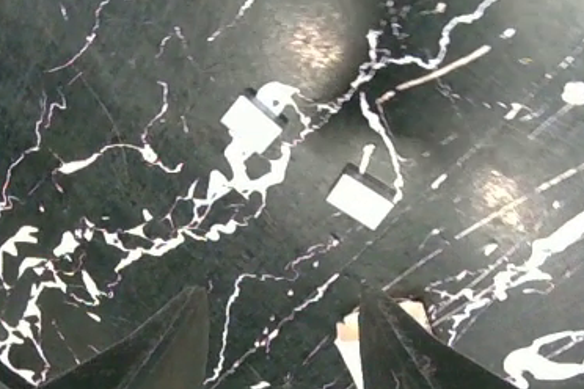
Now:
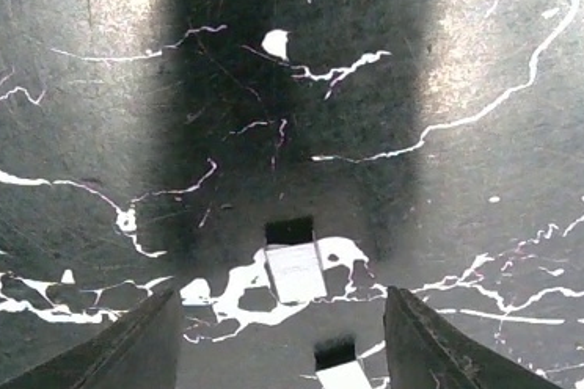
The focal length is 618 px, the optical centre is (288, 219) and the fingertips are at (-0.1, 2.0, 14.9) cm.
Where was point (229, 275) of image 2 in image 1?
[226, 157]
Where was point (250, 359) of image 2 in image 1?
[289, 220]
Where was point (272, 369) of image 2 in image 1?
[310, 220]
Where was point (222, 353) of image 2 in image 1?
[268, 225]
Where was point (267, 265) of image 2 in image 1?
[241, 134]
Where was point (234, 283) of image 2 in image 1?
[233, 161]
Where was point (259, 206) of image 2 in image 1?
[206, 94]
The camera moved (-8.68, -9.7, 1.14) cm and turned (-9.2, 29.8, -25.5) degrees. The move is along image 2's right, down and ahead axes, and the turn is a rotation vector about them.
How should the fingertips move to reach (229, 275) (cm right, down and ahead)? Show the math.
Same point in image 1: (226, 157)
Lens distortion: small
Corrected for the turn = (226, 157) rotated by (9.2, -29.8, 25.5) degrees = (-79, -78)
Parallax in y = -78 − 275 = -353 px
Pixels from centre = -78 − 219 = -297 px
Depth = (focal length × move down − pixels from centre × move ahead) ÷ parallax = (618 × (-9.7) − (-297) × 1.14) ÷ (-353) = (-5994.6 − (-338.58)) ÷ (-353) = -5656.02 ÷ (-353) = 16.0 cm
Right of the camera = (x − centre x) × depth ÷ focal length = (229 − 288) × 16.0 ÷ 618 = -1.5 cm
Down from the camera = (y − centre y) × depth ÷ focal length = (275 − 219) × 16.0 ÷ 618 = 1.4 cm
Offset = (right, down, depth) − fingertips = (-1.5, 1.4, 16.0) − (-0.1, 2.0, 14.9) = (-1.4, -0.6, 1.1) cm
Between the fingers? maybe
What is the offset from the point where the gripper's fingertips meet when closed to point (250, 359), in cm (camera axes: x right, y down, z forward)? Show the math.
Same point in image 1: (289, 220)
Lens distortion: small
Corrected for the turn = (289, 220) rotated by (9.2, -29.8, 25.5) degrees = (-31, 34)
Parallax in y = 34 − 359 = -325 px
Pixels from centre = 34 − 219 = -185 px
Depth = (focal length × move down − pixels from centre × move ahead) ÷ parallax = (618 × (-9.7) − (-185) × 1.14) ÷ (-325) = (-5994.6 − (-210.9)) ÷ (-325) = -5783.7 ÷ (-325) = 17.8 cm
Right of the camera = (x − centre x) × depth ÷ focal length = (250 − 288) × 17.8 ÷ 618 = -1.1 cm
Down from the camera = (y − centre y) × depth ÷ focal length = (359 − 219) × 17.8 ÷ 618 = 4.0 cm
Offset = (right, down, depth) − fingertips = (-1.1, 4.0, 17.8) − (-0.1, 2.0, 14.9) = (-1.0, 2.0, 2.9) cm
Between the fingers? no
